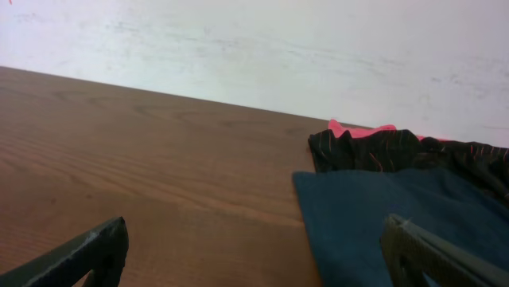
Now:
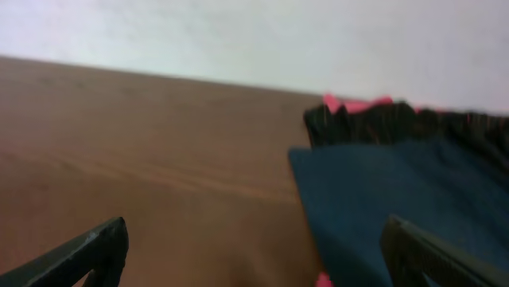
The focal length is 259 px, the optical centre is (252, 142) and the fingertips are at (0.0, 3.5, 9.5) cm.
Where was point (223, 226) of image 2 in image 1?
[225, 246]
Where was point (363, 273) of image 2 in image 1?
out of view
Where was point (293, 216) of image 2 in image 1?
[296, 240]
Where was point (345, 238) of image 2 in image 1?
[348, 265]
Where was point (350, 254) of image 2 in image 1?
[354, 281]
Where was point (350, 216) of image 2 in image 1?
[353, 242]
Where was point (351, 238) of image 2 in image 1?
[355, 265]
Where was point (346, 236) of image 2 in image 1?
[349, 263]
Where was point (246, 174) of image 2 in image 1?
[250, 195]
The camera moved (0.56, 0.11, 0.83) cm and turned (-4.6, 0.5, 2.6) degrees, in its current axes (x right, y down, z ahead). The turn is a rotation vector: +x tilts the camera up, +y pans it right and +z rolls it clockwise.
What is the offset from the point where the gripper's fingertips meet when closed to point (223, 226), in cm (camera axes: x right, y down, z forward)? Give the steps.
Match in image 1: (225, 246)
Lens distortion: small
Corrected for the turn = (225, 246) rotated by (4.6, -0.5, -2.6) degrees = (228, 224)
Shift in x = 228 − 223 = 5 px, too small to triangulate
Depth by eye ≈ 28.2 cm
Right of the camera = (x − centre x) × depth / focal length = (223 − 252) × 28.2 / 259 = -3.2 cm
Down from the camera = (y − centre y) × depth / focal length = (226 − 142) × 28.2 / 259 = 9.1 cm
From the fingertips = (right, down, depth) − fingertips = (-3.2, 9.1, 28.2) − (0.0, 3.5, 9.5) = (-3.2, 5.6, 18.7) cm
Between the fingers? no
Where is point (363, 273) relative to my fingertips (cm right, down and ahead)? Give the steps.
Match in image 1: out of view, so can't triangulate
Depth by eye ≈ 23.4 cm
Right of the camera ≈ 10.1 cm
Down from the camera ≈ 12.0 cm
From the fingertips = (right, down, depth) − fingertips = (10.1, 12.0, 23.4) − (0.0, 3.5, 9.5) = (10.1, 8.5, 13.9) cm
Between the fingers? no
